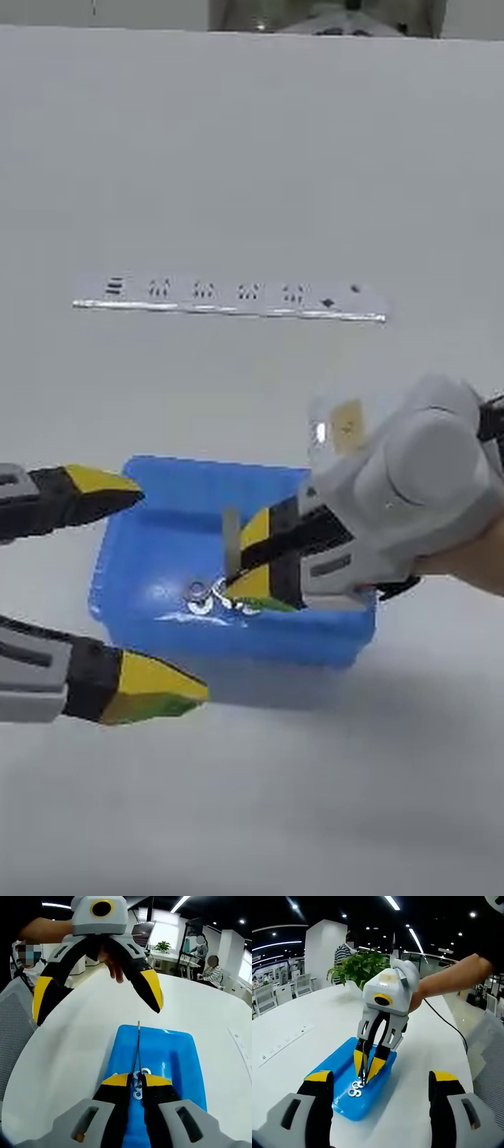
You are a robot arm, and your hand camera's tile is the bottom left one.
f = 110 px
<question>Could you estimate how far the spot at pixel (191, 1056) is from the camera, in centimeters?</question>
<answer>14.0</answer>
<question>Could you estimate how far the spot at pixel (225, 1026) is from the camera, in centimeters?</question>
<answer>26.0</answer>
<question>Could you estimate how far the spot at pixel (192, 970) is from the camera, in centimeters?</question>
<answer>178.3</answer>
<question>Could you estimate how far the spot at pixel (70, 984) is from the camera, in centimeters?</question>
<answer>97.4</answer>
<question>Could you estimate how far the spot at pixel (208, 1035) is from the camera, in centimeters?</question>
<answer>23.0</answer>
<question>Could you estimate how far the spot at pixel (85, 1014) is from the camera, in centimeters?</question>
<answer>27.9</answer>
